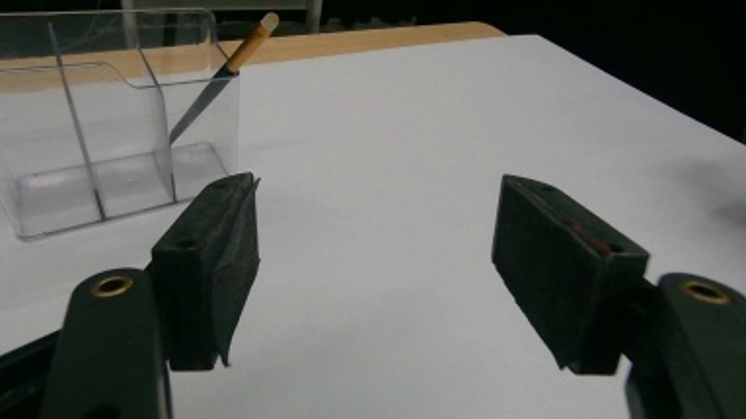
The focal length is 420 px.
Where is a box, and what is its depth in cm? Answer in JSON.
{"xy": [73, 86], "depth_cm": 19.2}
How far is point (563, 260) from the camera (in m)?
0.075
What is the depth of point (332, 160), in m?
0.334
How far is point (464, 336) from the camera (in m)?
0.235
